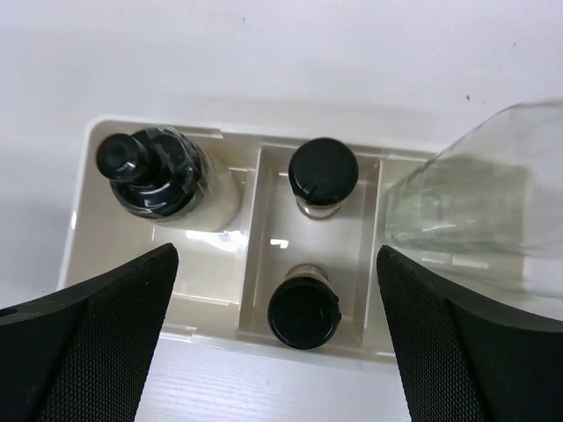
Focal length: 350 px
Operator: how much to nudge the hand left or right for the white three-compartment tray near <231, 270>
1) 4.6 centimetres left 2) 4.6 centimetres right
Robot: 1) 4.6 centimetres left
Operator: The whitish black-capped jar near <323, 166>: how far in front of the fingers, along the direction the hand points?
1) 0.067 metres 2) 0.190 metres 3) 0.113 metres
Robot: 1) 0.067 metres
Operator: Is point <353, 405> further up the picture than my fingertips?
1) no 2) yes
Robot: 1) no
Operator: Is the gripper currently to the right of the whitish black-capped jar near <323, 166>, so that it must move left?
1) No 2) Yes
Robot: 1) No
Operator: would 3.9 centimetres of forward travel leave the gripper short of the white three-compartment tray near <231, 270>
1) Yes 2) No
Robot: 1) Yes
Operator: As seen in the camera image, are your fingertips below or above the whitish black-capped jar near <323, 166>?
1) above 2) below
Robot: 2) below
